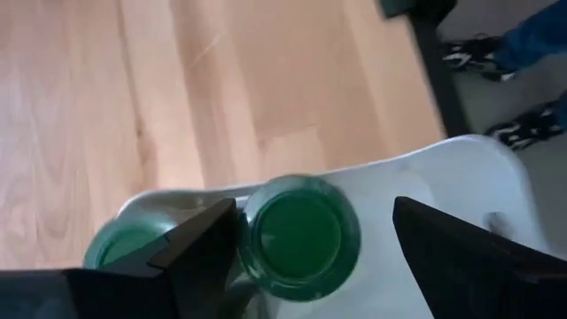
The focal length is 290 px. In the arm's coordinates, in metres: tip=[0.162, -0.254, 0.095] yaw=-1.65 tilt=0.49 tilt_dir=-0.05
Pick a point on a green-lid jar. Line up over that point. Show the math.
Green-lid jar: at (299, 235)
Going straight down, the gripper lands at: (312, 212)
Gap right in the picture: about -0.006 m
Gap up in the picture: about -0.006 m
Picture right, in the arm's axes = (cos(yaw), sin(yaw)) = (cos(-1.65), sin(-1.65)) = (-0.079, -0.997)
Picture up, in the arm's axes = (-sin(yaw), cos(yaw)) = (0.997, -0.079)
Move = gap right * picture right + gap up * picture up = -0.006 * (-0.079, -0.997) + (-0.006) * (0.997, -0.079) = (-0.006, 0.006) m
Target = tip + move = (0.162, -0.254) + (-0.006, 0.006) = (0.156, -0.248) m
Distance to move = sqrt((-0.006)^2 + 0.006^2) = 0.008 m
Already lined up (within 0.02 m)? 0.008 < 0.02, so yes
